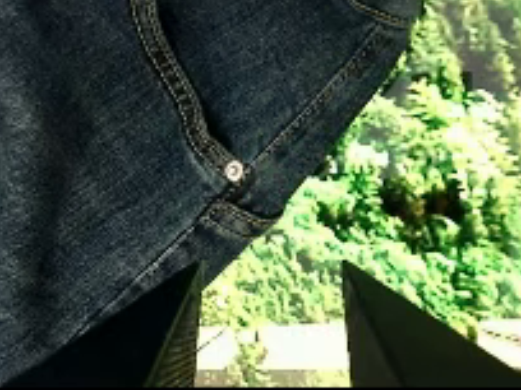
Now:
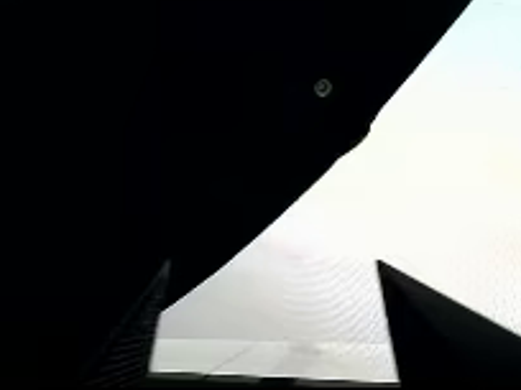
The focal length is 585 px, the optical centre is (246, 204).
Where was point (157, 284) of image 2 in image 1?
on the gripper
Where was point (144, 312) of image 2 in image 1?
on the gripper
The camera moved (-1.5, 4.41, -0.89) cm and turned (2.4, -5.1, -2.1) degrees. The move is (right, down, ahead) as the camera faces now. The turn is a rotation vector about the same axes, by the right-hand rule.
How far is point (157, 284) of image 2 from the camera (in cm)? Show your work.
Match in image 1: it moves with the camera, so can't triangulate
Depth ≈ 16.5 cm
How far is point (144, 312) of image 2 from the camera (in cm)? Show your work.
Match in image 1: it moves with the camera, so can't triangulate
Depth ≈ 15.1 cm
